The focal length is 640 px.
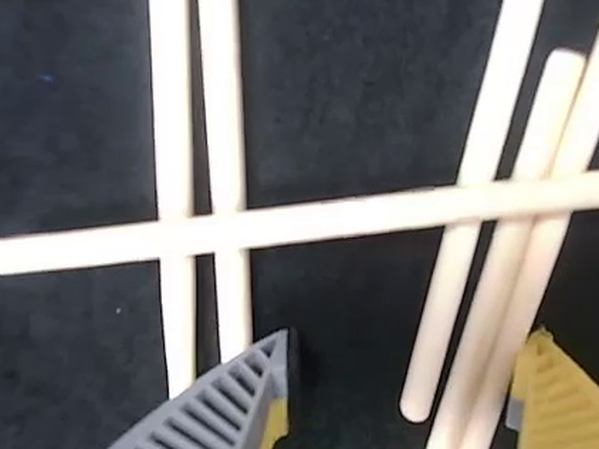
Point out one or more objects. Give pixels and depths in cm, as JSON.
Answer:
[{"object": "crossing stick", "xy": [386, 212], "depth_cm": 10.4}]

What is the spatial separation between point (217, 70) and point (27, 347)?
6.0 centimetres

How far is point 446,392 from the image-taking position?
0.119 meters

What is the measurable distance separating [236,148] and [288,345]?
0.037 meters

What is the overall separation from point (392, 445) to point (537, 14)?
0.080 meters

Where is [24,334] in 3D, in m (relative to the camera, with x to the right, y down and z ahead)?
(-0.048, 0.019, 0.115)

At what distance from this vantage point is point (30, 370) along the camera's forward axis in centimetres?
11.8

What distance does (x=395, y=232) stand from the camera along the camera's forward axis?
0.108 m

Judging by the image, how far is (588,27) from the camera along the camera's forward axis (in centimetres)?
9.7

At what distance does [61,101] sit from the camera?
0.336 feet

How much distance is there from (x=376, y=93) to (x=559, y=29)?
0.029 meters

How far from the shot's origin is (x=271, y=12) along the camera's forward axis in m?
0.097

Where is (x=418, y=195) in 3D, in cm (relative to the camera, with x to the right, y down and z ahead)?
(1.9, -0.5, 10.3)

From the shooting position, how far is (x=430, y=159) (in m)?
0.102

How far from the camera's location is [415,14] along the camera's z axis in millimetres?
96
